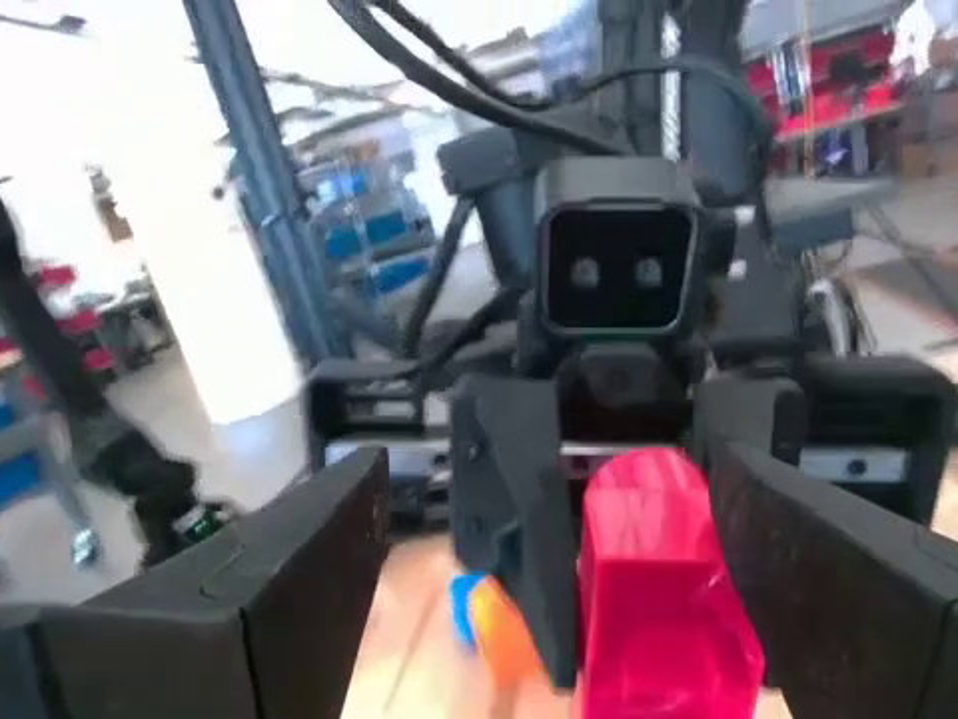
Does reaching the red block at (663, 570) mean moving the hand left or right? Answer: right
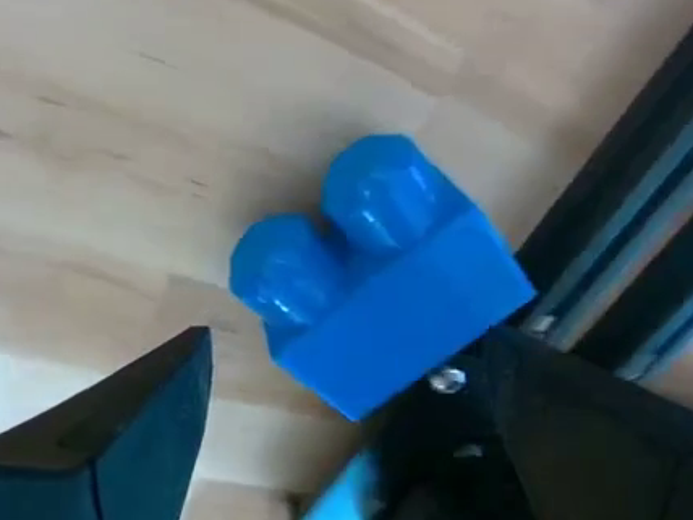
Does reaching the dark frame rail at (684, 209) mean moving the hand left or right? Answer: right
